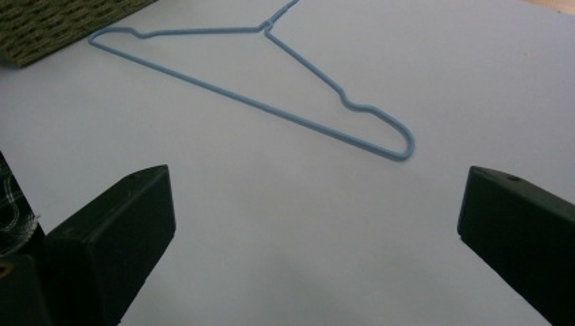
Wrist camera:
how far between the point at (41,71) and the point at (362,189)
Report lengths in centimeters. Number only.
37.9
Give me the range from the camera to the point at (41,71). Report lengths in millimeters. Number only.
336
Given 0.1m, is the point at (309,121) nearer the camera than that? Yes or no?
No
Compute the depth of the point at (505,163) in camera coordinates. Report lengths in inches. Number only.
8.8
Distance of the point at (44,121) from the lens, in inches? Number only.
11.5
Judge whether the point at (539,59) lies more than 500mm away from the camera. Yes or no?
No
